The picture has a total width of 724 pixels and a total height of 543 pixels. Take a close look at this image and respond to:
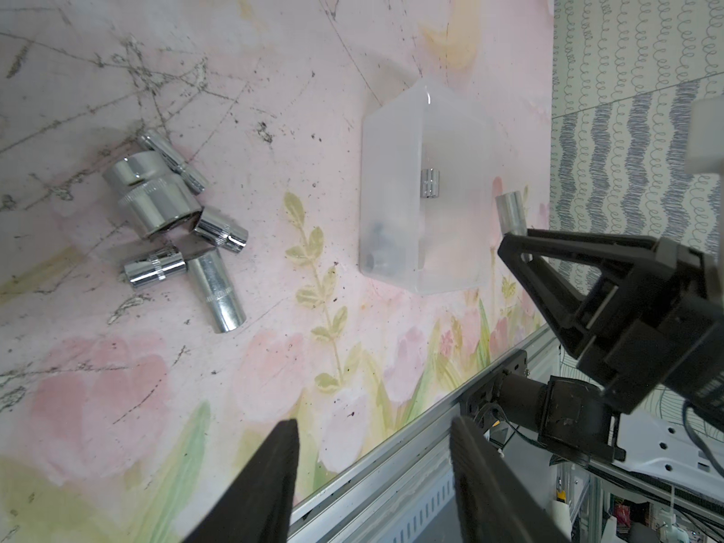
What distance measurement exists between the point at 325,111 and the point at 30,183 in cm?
17.4

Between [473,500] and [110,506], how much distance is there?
19.8cm

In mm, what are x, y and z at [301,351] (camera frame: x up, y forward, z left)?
(-58, 241, 47)

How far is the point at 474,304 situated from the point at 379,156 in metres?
0.259

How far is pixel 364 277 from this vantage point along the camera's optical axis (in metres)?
0.278

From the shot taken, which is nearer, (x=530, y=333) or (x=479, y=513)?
(x=479, y=513)

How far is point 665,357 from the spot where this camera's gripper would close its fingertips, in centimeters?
13.8

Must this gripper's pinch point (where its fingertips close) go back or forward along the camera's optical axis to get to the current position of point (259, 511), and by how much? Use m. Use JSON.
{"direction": "back", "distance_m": 0.029}

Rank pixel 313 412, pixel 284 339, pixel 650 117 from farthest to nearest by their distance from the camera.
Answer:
pixel 650 117 > pixel 313 412 > pixel 284 339

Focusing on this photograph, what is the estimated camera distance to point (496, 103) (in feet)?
1.361

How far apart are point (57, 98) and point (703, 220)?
78.2cm

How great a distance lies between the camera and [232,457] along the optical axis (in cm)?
21.2

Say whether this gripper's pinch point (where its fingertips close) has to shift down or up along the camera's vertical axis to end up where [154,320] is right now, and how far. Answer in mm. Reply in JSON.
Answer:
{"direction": "up", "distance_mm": 23}

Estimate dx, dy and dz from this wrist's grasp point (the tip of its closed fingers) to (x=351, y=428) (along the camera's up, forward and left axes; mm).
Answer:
(-86, 185, 13)

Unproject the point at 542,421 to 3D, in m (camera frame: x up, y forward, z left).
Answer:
(-0.172, 0.370, -0.223)

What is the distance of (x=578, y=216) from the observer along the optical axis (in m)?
0.615

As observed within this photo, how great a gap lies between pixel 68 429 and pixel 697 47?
0.849 m

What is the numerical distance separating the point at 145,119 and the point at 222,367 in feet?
0.468

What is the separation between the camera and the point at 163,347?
181 millimetres

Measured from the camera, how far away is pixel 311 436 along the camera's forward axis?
25.3 centimetres

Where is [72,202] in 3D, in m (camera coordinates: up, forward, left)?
(0.031, 0.152, 0.140)

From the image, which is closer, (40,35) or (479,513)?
(479,513)

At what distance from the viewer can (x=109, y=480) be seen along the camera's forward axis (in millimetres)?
170

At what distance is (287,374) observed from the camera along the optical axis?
0.235 m

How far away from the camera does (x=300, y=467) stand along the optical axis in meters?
0.248

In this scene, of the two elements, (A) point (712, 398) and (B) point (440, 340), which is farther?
(B) point (440, 340)

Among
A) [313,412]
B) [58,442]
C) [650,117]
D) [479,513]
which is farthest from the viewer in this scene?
[650,117]
